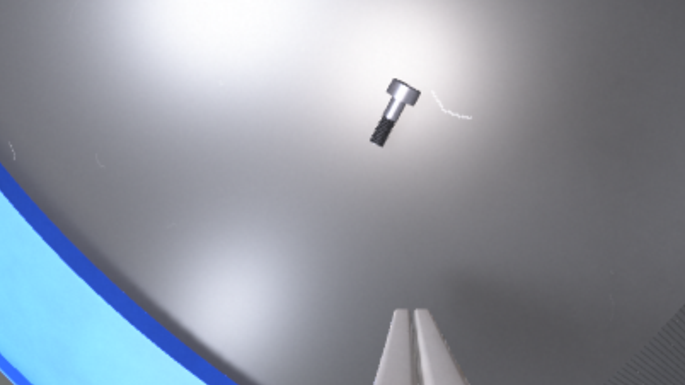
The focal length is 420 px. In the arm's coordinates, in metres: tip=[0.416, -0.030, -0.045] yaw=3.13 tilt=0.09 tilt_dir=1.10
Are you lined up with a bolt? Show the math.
Bolt: pixel (394, 109)
Where the gripper would land: (408, 264)
Offset right in the picture ≈ -0.007 m
Offset up in the picture ≈ 0.066 m
Picture right, in the arm's axes = (cos(yaw), sin(yaw)) = (cos(3.13), sin(3.13)) = (-1.000, 0.012)
Picture up, in the arm's axes = (-sin(yaw), cos(yaw)) = (-0.012, -1.000)
Move = offset right × picture right + offset up × picture up = -0.007 × (-1.000, 0.012) + 0.066 × (-0.012, -1.000) = (0.006, -0.066) m
Goal = tip + move = (0.416, -0.030) + (0.006, -0.066) = (0.422, -0.096) m
Distance to move = √(0.006² + (-0.066)²) = 0.066 m
Lined up (within 0.02 m)? 0.066 ≥ 0.02, so no
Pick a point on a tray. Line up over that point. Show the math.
Tray: pixel (67, 322)
Where the gripper would land: (408, 264)
Offset right in the picture ≈ -0.202 m
Offset up in the picture ≈ -0.047 m
Picture right, in the arm's axes = (cos(yaw), sin(yaw)) = (cos(3.13), sin(3.13)) = (-1.000, 0.012)
Picture up, in the arm's axes = (-sin(yaw), cos(yaw)) = (-0.012, -1.000)
Move = offset right × picture right + offset up × picture up = -0.202 × (-1.000, 0.012) + (-0.047) × (-0.012, -1.000) = (0.203, 0.045) m
Goal = tip + move = (0.416, -0.030) + (0.203, 0.045) = (0.619, 0.015) m
Distance to move = √(0.203² + 0.045²) = 0.208 m
Lined up to begin with (within 0.02 m)? 0.208 ≥ 0.02, so no
